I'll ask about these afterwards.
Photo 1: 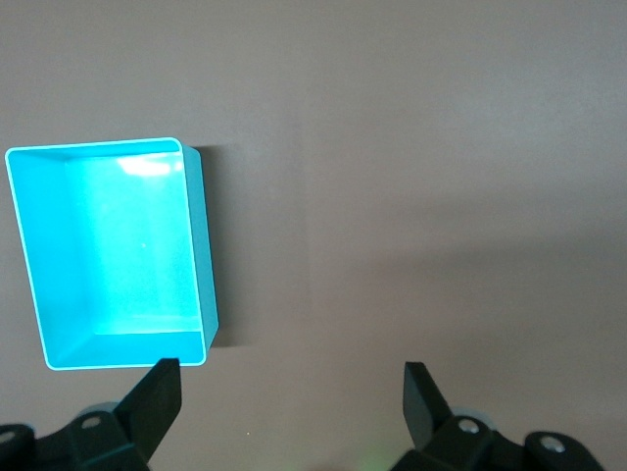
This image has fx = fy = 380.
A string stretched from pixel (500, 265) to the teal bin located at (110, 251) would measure 634 mm.
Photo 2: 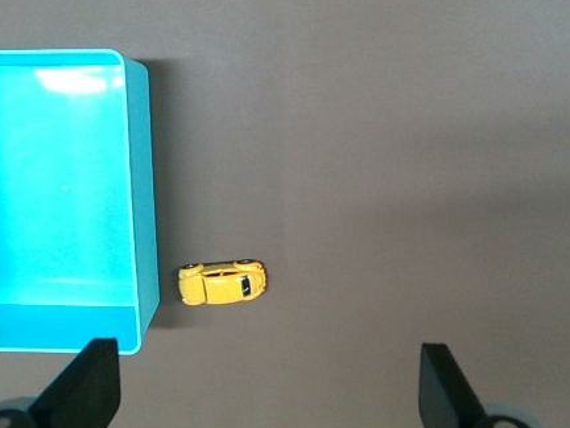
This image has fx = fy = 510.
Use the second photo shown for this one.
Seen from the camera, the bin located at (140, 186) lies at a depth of 556 mm.
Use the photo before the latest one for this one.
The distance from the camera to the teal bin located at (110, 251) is 620 mm.
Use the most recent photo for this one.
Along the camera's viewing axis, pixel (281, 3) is 561 mm out.
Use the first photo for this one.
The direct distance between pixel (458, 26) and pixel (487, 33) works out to 45 mm.
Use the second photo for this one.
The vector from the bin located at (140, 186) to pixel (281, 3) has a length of 257 mm.
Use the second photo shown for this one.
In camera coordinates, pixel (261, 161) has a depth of 606 mm.
